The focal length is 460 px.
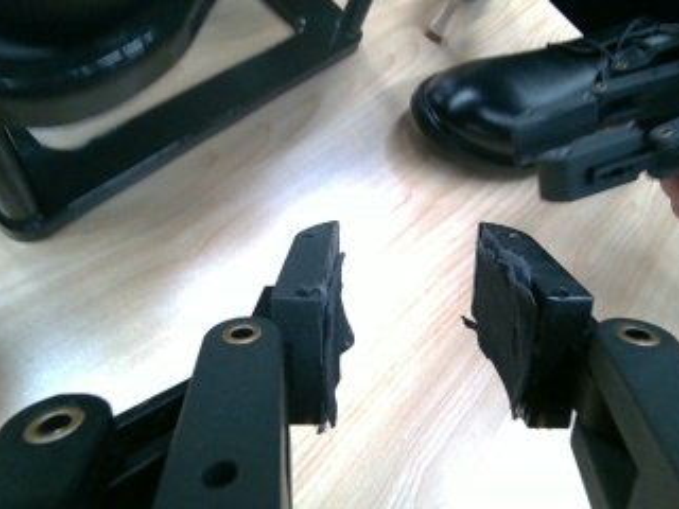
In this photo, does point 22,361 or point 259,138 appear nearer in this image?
point 22,361

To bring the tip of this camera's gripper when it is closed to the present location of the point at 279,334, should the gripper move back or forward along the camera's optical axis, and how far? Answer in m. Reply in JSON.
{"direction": "back", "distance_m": 0.037}

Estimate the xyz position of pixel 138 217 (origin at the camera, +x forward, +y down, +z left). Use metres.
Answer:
(0.249, -0.020, 0.106)

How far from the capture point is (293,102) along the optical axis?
0.314 meters

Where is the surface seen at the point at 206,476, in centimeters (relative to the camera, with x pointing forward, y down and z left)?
(5.0, 2.4, 1.4)

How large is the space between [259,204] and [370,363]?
112 mm

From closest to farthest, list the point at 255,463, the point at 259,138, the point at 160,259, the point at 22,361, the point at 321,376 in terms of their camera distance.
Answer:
the point at 255,463
the point at 321,376
the point at 22,361
the point at 160,259
the point at 259,138

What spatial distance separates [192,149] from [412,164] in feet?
0.484

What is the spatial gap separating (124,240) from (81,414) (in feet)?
0.654

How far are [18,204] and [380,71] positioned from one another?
0.257m

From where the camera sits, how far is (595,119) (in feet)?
0.695

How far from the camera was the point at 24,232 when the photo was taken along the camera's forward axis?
220 millimetres

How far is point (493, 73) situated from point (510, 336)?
27.8 cm

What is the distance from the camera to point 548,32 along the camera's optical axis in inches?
18.07

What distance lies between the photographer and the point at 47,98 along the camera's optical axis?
152mm

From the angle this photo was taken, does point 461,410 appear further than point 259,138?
No

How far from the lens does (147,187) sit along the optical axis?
25.7 cm

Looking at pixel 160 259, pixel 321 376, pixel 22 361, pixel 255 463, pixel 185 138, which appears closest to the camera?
pixel 255 463

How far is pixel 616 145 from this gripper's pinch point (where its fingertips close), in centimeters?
12.5

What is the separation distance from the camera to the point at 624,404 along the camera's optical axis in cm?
5.9

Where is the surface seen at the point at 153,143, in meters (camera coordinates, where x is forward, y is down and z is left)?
(0.258, -0.061, 0.102)

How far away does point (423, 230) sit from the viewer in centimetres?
30.6

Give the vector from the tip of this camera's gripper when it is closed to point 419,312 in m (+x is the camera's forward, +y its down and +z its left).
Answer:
(0.169, 0.034, -0.033)

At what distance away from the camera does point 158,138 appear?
0.260 meters

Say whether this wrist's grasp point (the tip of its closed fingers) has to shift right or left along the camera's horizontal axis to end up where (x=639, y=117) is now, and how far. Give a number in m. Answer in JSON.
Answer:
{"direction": "right", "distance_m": 0.127}

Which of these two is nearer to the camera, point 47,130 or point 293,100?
point 47,130

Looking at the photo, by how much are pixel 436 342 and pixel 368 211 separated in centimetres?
9.3
